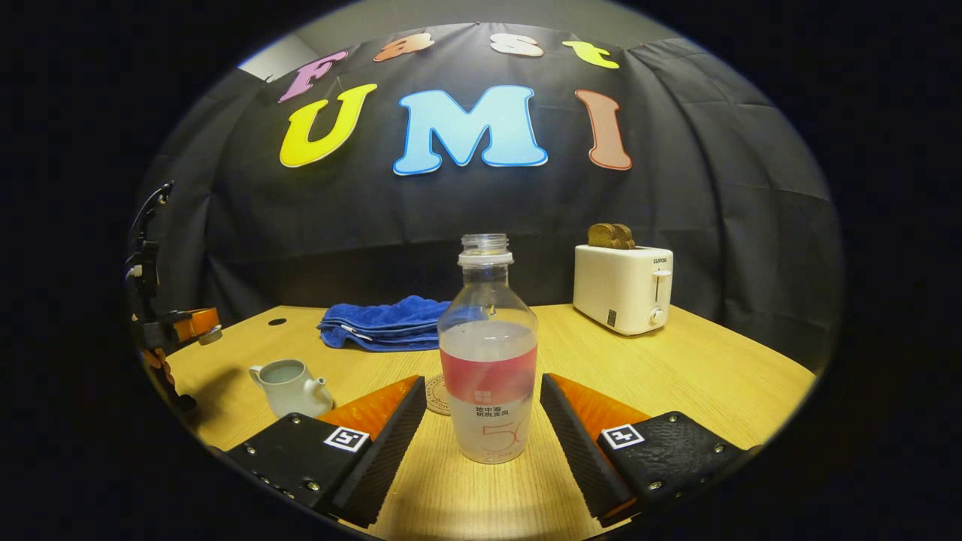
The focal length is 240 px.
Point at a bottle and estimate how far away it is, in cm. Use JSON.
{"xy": [485, 324], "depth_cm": 11.9}
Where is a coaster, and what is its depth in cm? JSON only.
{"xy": [436, 389], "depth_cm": 23.9}
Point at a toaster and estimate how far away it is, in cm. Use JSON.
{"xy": [622, 276], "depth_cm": 34.6}
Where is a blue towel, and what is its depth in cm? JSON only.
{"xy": [388, 327], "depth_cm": 35.9}
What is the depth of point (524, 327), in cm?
12.4
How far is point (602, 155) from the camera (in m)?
0.496
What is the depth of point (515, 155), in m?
0.498
